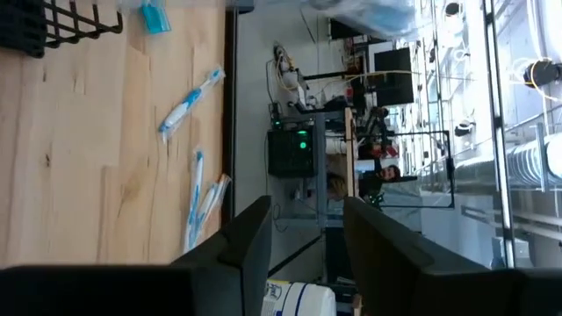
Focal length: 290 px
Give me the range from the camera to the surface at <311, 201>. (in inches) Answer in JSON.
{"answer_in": 143.9}

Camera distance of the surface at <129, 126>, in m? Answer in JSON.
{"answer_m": 0.339}

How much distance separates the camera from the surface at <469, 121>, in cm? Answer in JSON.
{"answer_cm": 400.8}

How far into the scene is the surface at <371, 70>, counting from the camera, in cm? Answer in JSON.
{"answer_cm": 348.7}

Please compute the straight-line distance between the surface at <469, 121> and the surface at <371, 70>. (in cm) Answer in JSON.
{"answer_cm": 174.1}

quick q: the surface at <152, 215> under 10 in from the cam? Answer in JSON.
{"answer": false}

